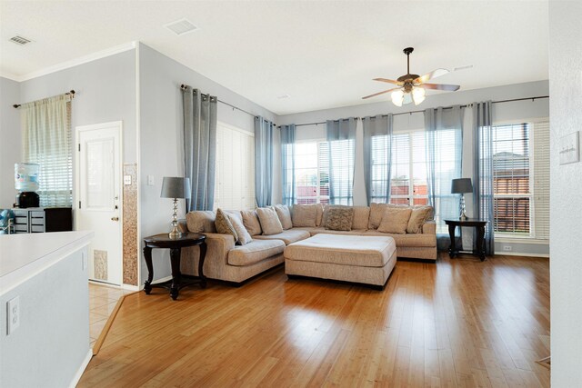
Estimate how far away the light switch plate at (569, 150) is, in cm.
110.3
